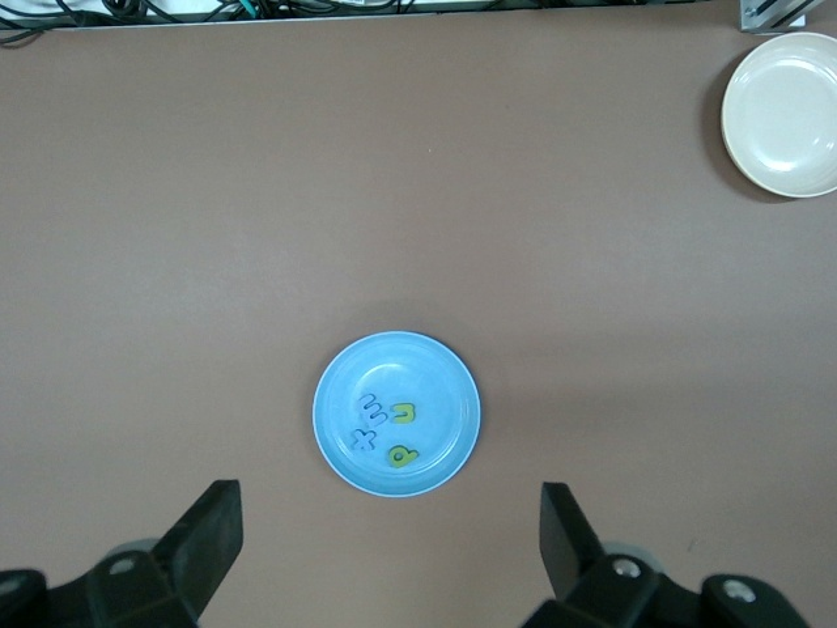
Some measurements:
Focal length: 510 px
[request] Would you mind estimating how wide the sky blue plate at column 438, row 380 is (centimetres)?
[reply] 20.0
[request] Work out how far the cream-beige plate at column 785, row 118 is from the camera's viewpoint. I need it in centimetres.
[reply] 63.6
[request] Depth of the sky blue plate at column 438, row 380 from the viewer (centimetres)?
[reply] 62.5
